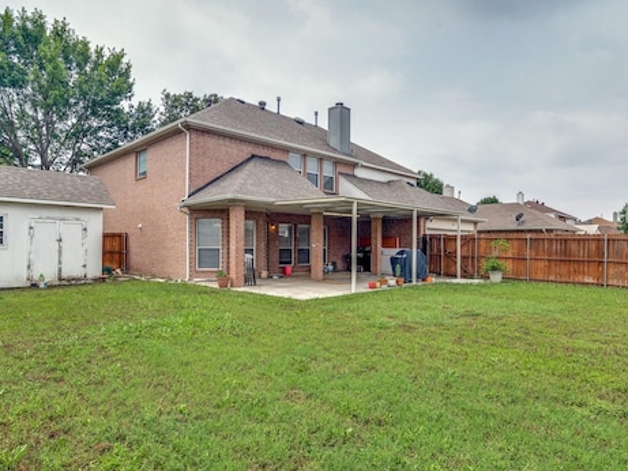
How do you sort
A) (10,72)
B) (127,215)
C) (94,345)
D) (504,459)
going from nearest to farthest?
(504,459) < (94,345) < (127,215) < (10,72)

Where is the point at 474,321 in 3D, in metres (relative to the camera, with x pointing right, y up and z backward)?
(3.18, -1.70, -7.36)

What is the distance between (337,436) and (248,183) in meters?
10.8

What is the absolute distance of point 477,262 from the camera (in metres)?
16.5

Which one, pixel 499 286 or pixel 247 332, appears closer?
pixel 247 332

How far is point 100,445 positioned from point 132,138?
2706 cm

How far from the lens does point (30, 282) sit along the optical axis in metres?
12.6

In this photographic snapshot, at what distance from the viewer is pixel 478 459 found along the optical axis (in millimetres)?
2694

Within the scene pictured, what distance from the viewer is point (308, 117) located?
22.3 metres

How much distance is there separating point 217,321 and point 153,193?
1016cm

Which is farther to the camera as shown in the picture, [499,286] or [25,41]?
[25,41]

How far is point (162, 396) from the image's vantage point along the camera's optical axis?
390cm

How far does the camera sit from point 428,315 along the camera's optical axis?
7.95 metres

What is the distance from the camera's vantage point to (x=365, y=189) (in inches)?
706

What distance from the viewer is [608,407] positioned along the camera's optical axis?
353cm

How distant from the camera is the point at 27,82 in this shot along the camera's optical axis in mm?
22132

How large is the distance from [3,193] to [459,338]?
536 inches

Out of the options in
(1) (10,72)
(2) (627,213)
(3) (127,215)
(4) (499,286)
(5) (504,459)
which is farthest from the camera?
(2) (627,213)

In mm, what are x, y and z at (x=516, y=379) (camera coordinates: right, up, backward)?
(2343, -1653, -4265)

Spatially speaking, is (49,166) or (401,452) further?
(49,166)

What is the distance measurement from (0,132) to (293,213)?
18618 millimetres

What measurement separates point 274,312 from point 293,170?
29.2 ft

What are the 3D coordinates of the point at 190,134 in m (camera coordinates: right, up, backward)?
(-4.30, 3.55, -13.74)
